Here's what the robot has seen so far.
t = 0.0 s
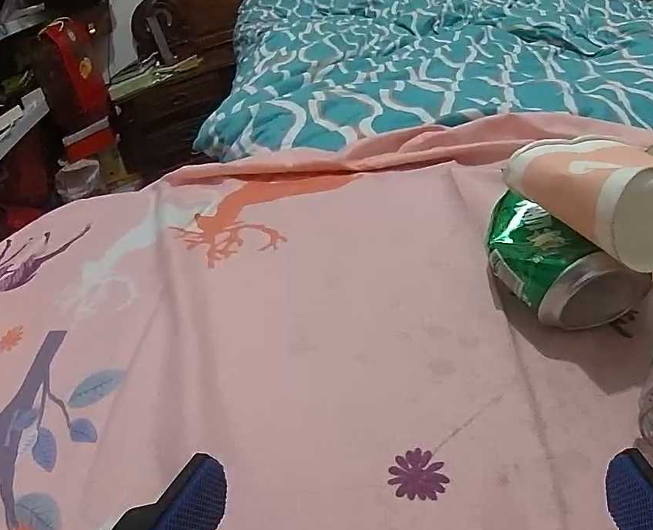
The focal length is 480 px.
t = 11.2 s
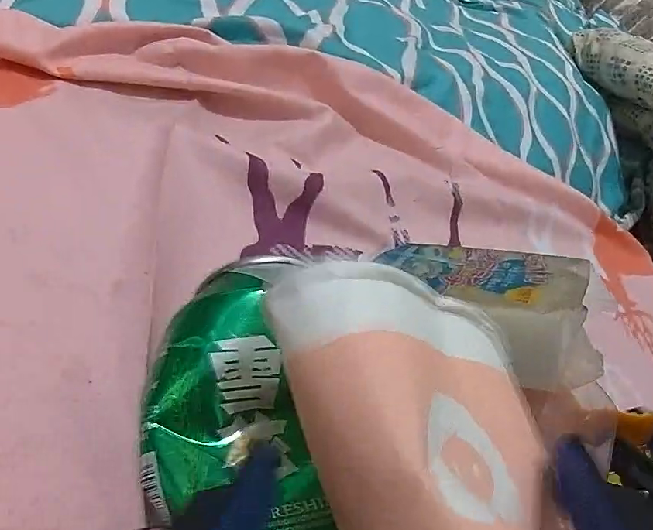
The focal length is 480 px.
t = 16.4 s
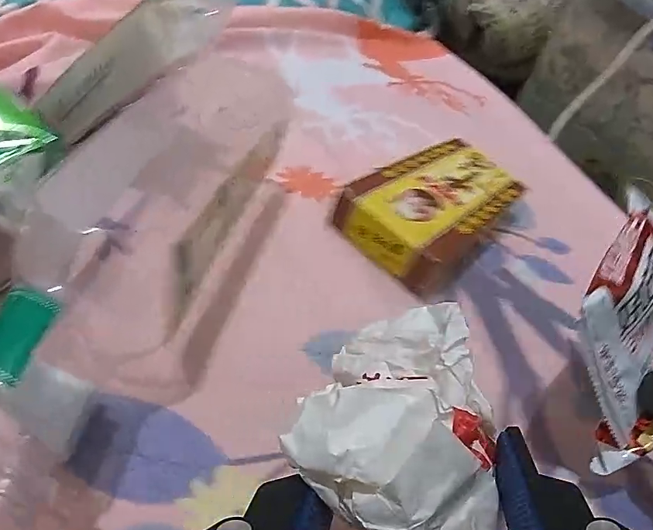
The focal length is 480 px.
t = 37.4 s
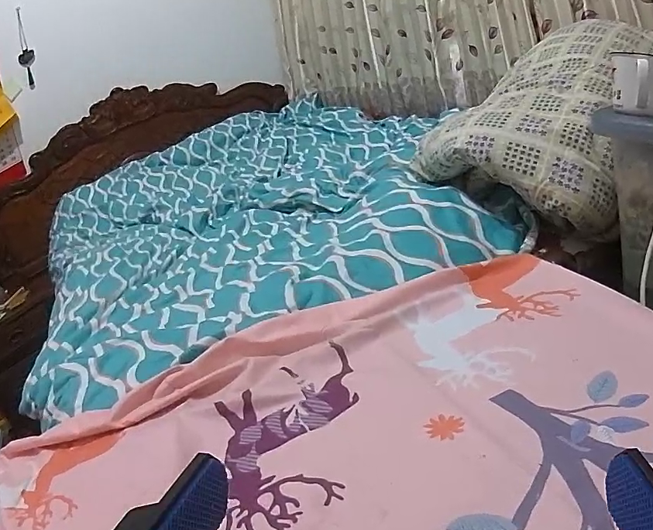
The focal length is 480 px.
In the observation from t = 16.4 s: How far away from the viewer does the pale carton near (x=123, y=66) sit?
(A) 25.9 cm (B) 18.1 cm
B
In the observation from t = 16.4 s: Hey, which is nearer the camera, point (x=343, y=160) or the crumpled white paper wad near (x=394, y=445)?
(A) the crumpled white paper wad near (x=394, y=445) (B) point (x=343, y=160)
A
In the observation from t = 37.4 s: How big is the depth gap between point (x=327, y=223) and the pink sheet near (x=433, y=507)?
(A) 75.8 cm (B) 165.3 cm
A
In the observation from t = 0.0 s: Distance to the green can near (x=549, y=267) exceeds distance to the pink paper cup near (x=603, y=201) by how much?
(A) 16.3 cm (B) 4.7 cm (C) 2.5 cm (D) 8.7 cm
B
